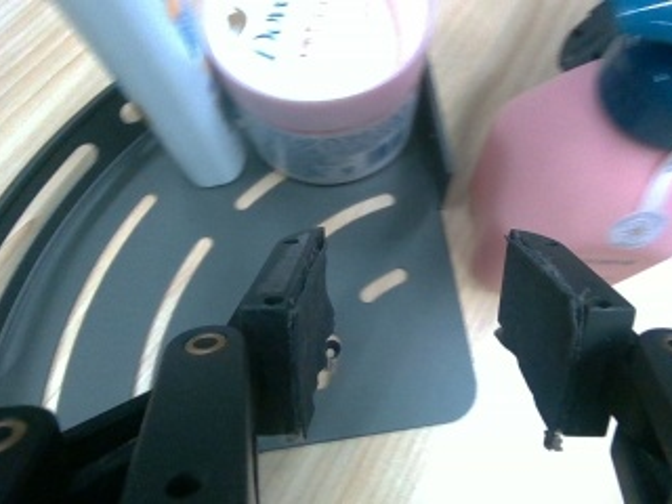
How far is it from point (477, 103) over to the black slotted tray @ (118, 284)? Use centimetres. Answer: In the real scene, point (477, 103) and the black slotted tray @ (118, 284) are separated by 21 centimeters, point to point.
Between point (450, 169) and the black slotted tray @ (118, 284), how much farther out is the latter? Use centimetres. Answer: Relative to point (450, 169), the black slotted tray @ (118, 284) is further back by 3 centimeters.
Of point (477, 103) and point (202, 408), which has the smaller depth? Answer: Checking point (477, 103) against point (202, 408), the one with less depth is point (202, 408).
Which is the more faraway one, point (101, 265) or point (513, 425)? Answer: Given point (101, 265) and point (513, 425), the farther one from the lens is point (101, 265).
How far does point (456, 223) lie from the point of view of this shot? Use centimetres. Answer: The distance from the camera to point (456, 223) is 23 centimeters.
Calculate the distance from point (513, 425) to point (456, 223). Use centimetres. Answer: Point (456, 223) lies at a distance from point (513, 425) of about 10 centimeters.
